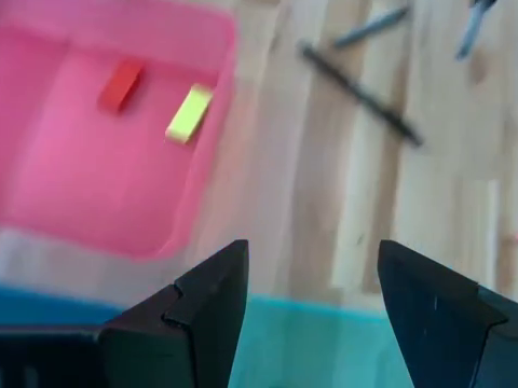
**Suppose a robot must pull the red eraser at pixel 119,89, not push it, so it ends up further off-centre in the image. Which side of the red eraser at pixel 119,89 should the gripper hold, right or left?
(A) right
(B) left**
B

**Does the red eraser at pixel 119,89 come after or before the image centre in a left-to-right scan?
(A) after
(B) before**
B

